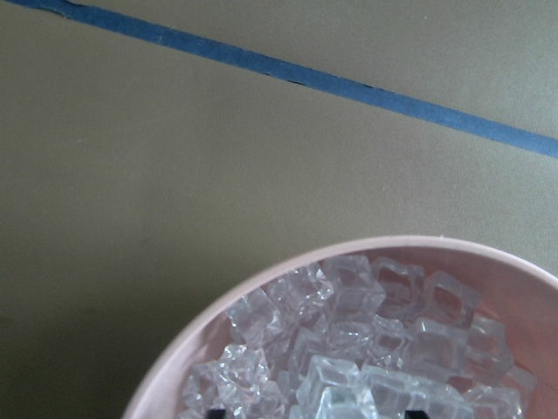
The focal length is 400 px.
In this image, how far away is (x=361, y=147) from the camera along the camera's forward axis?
224 millimetres

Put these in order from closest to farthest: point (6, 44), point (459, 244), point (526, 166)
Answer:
point (459, 244), point (6, 44), point (526, 166)

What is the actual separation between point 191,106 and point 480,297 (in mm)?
172

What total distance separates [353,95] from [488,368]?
0.496ft

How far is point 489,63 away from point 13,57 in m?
0.26

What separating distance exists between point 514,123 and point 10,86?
276mm

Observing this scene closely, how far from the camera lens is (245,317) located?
0.17 meters

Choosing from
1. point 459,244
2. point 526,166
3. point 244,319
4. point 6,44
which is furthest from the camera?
point 526,166

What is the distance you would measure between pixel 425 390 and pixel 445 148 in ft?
0.42

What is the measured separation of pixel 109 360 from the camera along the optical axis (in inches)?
8.80

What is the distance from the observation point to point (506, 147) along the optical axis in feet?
0.75

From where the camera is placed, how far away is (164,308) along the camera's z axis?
0.22m

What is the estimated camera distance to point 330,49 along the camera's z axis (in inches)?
8.67

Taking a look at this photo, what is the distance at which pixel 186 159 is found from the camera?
0.22 metres

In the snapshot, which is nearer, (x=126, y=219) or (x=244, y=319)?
(x=244, y=319)

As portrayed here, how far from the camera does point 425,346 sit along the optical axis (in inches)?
7.16

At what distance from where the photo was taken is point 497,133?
0.748 ft

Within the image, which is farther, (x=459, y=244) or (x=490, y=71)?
(x=490, y=71)

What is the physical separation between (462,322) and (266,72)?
0.522 ft

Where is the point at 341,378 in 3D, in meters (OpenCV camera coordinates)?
(0.026, 0.073, 0.173)

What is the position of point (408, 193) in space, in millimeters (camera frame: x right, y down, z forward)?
(72, -8, 227)

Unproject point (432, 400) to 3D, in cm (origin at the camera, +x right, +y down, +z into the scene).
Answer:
(6.7, 8.5, 17.8)

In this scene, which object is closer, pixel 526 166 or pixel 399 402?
pixel 399 402
